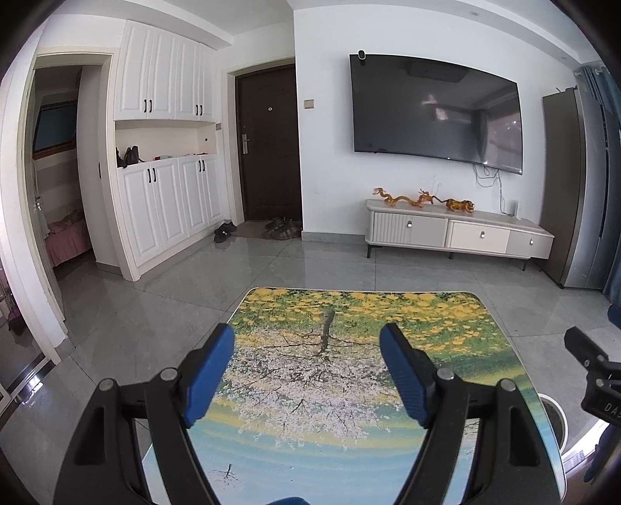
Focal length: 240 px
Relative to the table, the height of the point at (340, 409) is 0.0 centimeters.
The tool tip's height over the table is 22.4 centimeters.
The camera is 31.1 centimeters above the table.
